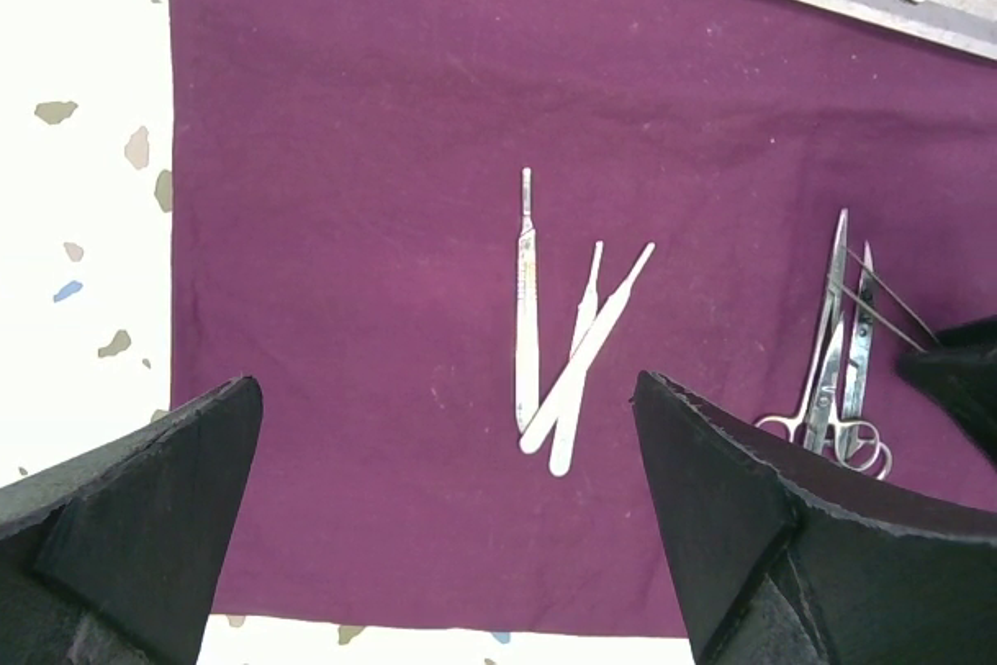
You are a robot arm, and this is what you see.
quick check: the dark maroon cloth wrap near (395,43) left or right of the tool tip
Left.
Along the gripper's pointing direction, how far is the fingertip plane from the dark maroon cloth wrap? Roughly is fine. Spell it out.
One hundred ninety-nine millimetres.
